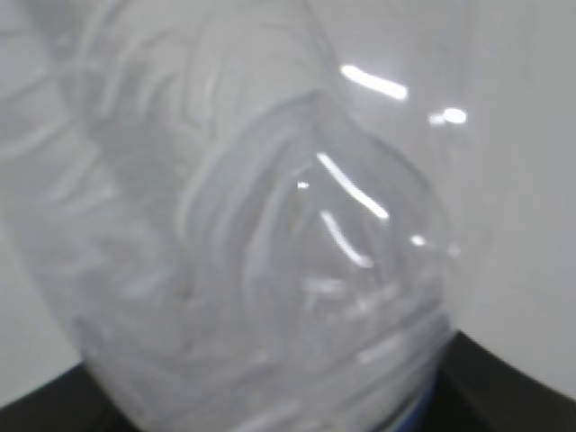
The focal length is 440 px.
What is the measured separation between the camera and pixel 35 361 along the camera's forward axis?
237 millimetres

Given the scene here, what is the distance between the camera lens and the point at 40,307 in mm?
248

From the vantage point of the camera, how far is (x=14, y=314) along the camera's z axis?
233mm

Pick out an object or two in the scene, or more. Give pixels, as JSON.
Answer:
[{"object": "ribbed bottle wall", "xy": [260, 244]}]

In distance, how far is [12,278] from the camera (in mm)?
236

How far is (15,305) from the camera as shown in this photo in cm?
23.4

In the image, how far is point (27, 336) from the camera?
0.237 meters
